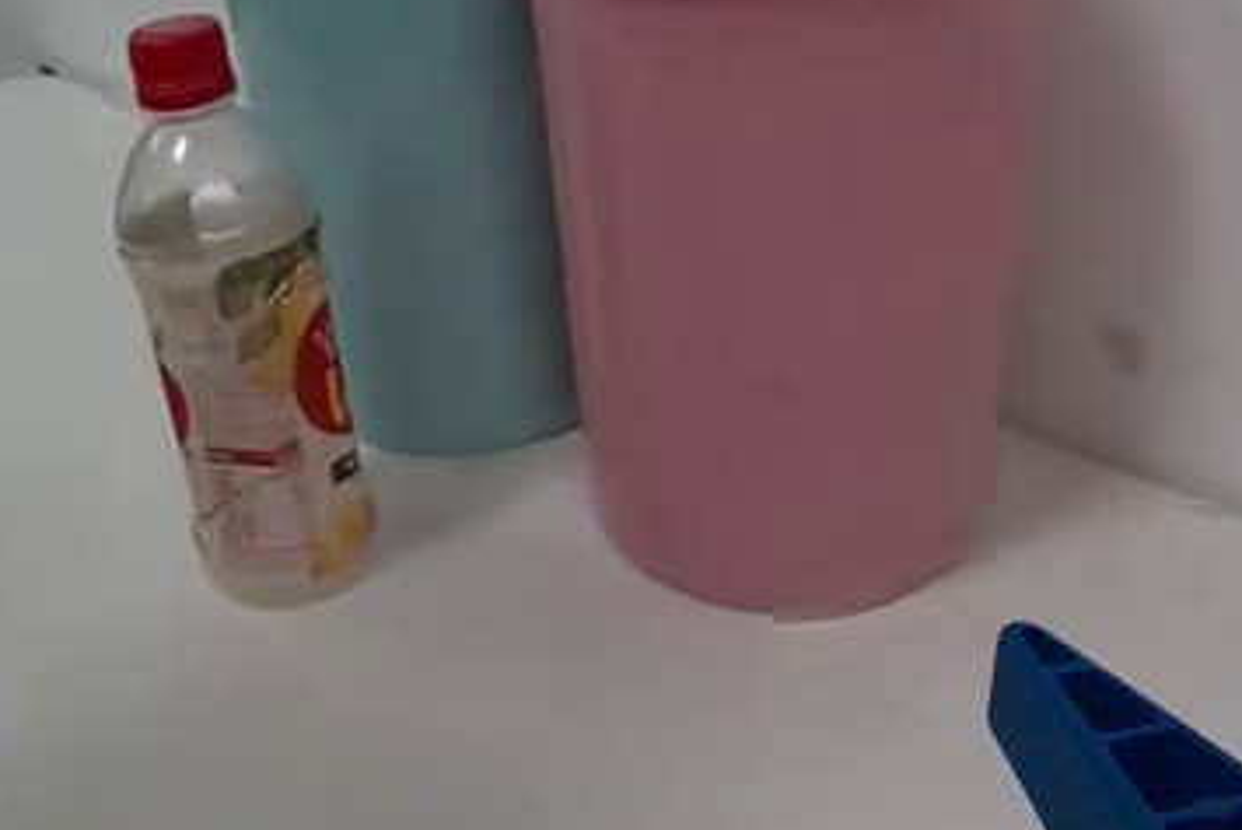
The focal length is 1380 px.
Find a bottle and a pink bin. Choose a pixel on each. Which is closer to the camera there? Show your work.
Bottle: pixel (246, 369), depth ≈ 45.3 cm
Pink bin: pixel (778, 211), depth ≈ 39.8 cm
Comparison: 39.8 < 45.3
Answer: pink bin
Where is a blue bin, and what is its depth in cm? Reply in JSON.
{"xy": [414, 145], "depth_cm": 50.5}
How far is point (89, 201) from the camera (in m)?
0.860
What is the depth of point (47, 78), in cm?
109.4
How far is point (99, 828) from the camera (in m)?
0.418
